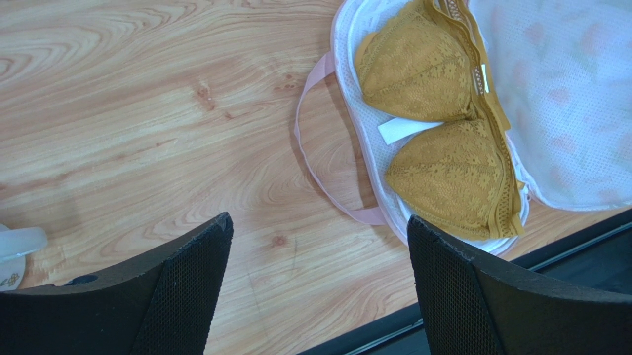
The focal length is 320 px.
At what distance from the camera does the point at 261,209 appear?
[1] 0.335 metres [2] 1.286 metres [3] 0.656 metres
[1] 0.335 metres
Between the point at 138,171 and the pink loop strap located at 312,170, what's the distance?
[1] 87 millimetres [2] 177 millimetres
[2] 177 millimetres
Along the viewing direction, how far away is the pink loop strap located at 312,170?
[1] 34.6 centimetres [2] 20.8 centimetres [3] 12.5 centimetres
[1] 34.6 centimetres
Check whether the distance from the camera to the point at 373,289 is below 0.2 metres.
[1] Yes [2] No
[2] No
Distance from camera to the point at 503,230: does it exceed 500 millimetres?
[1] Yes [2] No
[2] No
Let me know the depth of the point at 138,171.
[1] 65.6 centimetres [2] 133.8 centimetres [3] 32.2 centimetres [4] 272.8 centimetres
[3] 32.2 centimetres
